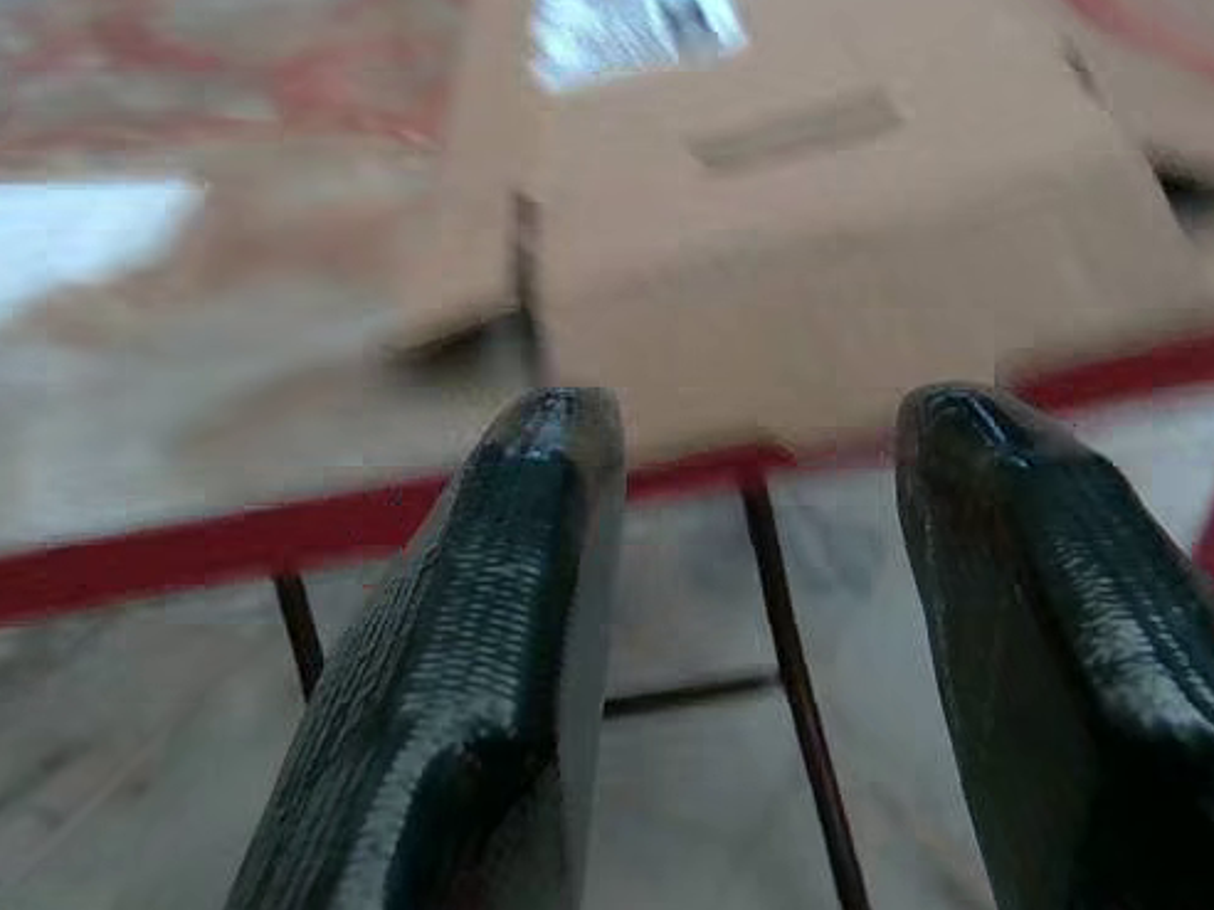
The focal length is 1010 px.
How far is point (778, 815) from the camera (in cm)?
82.0
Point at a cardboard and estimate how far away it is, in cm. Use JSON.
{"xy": [857, 205], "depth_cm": 16.8}
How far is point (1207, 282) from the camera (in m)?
0.15
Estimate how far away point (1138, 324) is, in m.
0.15
